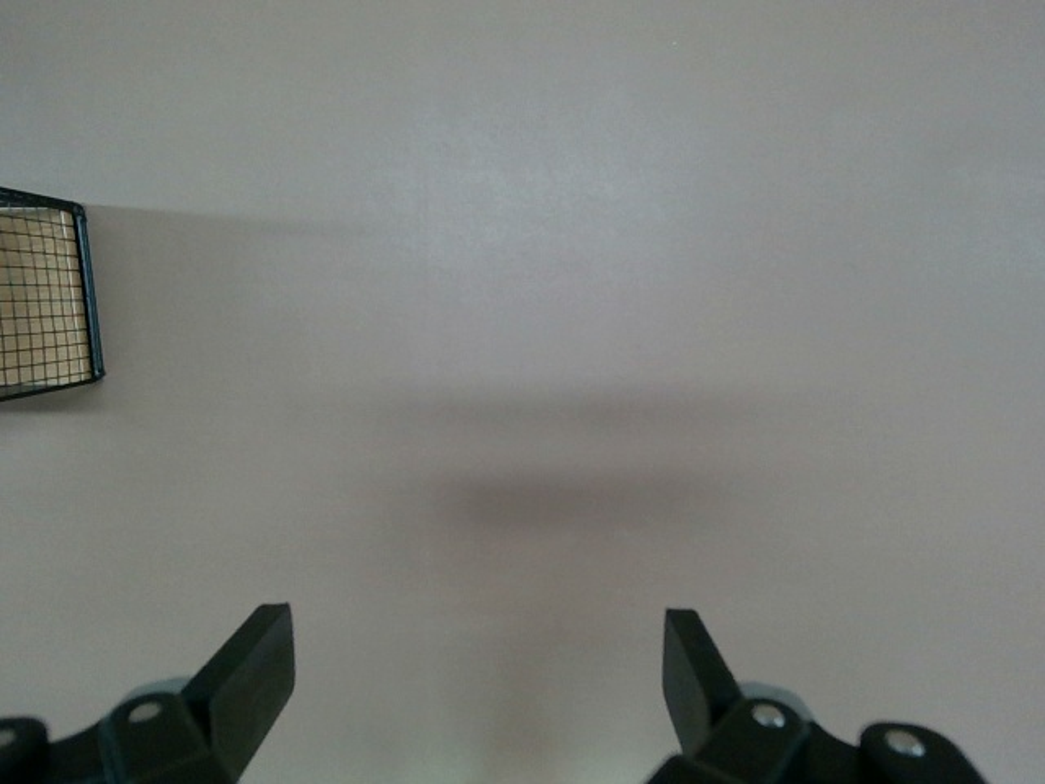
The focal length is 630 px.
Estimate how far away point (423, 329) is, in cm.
56.9
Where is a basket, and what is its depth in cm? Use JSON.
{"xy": [41, 294], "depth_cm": 52.9}
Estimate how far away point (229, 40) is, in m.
0.535
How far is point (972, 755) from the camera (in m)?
0.619
